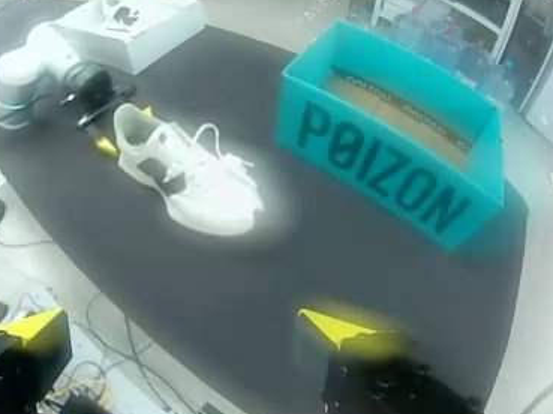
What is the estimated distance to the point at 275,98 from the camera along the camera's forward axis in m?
0.661

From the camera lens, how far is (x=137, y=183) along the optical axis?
0.510 meters

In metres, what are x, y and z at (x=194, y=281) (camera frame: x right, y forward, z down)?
(-0.117, 0.441, 0.109)

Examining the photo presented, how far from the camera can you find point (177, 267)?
44.6 centimetres

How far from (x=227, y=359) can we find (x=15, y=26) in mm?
1500

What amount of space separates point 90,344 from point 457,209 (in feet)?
3.758

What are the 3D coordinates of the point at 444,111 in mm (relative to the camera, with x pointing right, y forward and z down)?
(399, 630, -204)

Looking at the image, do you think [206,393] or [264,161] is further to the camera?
[206,393]

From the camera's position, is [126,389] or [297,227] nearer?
[297,227]

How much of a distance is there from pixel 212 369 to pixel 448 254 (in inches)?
17.48

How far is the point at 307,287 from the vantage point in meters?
0.460

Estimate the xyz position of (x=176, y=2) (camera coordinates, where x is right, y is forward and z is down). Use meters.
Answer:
(-0.246, 0.731, -0.585)

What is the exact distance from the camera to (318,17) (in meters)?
2.533

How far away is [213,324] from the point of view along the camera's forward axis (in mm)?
413

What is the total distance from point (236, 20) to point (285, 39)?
0.501m

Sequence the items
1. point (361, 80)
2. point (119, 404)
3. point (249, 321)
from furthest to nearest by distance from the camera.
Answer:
point (119, 404)
point (361, 80)
point (249, 321)

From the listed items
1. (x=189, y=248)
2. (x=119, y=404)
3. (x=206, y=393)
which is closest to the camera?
(x=189, y=248)

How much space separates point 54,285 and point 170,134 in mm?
1094

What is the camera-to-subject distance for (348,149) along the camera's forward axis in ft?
1.648

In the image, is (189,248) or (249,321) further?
(189,248)

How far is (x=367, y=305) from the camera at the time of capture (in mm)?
457

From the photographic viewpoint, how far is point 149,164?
17.41 inches

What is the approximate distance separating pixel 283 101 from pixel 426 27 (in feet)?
7.100
